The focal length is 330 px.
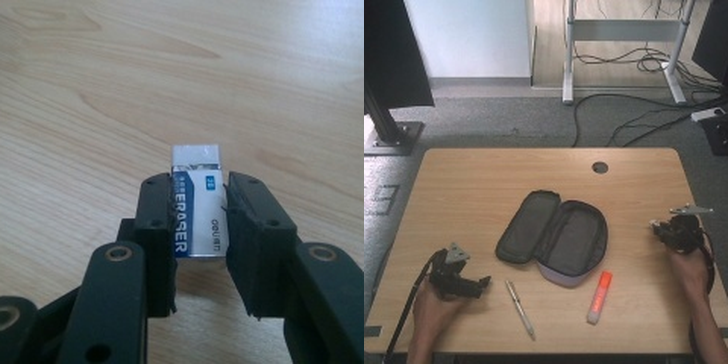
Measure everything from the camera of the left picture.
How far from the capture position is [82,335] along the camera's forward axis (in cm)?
5.0

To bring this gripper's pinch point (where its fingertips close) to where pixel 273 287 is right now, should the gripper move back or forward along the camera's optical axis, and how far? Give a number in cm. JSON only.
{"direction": "back", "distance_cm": 3.7}

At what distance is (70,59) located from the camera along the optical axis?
0.176m

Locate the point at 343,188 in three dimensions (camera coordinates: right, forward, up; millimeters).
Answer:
(66, 138, -3)

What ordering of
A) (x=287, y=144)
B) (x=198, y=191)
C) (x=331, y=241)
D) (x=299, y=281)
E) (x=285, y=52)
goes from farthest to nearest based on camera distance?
(x=285, y=52), (x=287, y=144), (x=331, y=241), (x=198, y=191), (x=299, y=281)

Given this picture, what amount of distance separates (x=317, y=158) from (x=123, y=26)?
0.426 feet

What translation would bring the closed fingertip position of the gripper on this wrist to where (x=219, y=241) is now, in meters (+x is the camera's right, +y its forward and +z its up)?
(0.005, -0.020, -0.010)

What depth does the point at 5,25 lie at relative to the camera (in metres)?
0.191

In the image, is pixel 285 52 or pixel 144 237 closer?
pixel 144 237

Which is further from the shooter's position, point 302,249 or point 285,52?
point 285,52

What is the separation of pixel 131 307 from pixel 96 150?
0.102 metres

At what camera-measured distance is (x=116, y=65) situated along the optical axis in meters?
0.173

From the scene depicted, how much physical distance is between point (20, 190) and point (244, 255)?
0.336 ft

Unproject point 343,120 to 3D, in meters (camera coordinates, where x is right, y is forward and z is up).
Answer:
(0.075, 0.155, 0.029)

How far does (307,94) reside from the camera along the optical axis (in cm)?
16.3

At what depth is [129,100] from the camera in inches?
6.35

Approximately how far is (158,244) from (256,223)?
23mm

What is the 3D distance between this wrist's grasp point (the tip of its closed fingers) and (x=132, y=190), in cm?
3.6

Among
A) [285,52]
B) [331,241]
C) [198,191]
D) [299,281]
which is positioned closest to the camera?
[299,281]

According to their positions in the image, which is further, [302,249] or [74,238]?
[74,238]

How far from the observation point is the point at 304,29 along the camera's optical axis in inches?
7.32

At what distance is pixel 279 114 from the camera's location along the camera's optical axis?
15.7 centimetres

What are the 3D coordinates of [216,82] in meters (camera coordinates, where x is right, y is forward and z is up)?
(0.017, 0.167, 0.050)

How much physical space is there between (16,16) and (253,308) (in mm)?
211

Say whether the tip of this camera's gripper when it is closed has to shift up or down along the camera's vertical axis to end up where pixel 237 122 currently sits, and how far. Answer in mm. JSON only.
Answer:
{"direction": "up", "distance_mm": 34}

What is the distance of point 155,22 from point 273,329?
6.68 inches

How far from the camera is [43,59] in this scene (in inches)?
6.93
